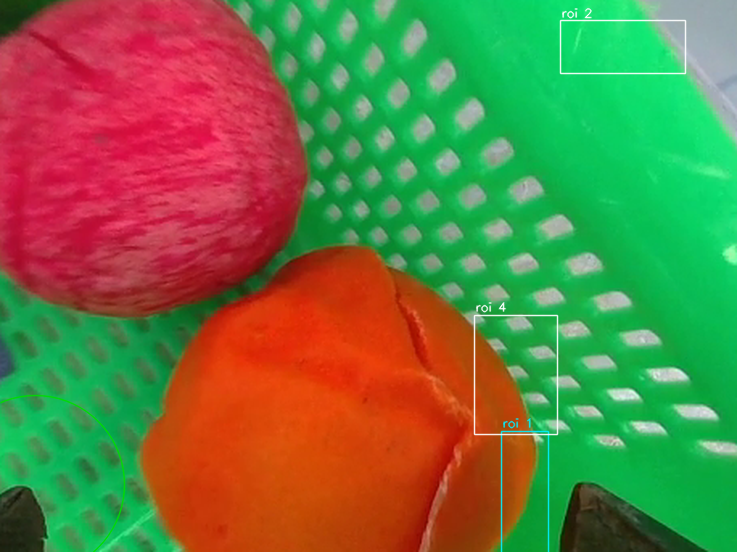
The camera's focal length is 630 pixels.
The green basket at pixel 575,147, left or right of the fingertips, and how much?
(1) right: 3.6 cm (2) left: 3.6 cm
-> 1
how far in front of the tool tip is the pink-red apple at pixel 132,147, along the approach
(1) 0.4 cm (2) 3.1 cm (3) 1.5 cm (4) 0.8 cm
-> 2
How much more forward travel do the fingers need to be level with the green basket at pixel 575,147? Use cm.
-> 1.5 cm
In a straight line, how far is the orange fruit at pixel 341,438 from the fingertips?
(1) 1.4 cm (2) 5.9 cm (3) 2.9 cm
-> 1
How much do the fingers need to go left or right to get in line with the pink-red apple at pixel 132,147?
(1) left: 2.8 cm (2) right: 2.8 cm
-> 1
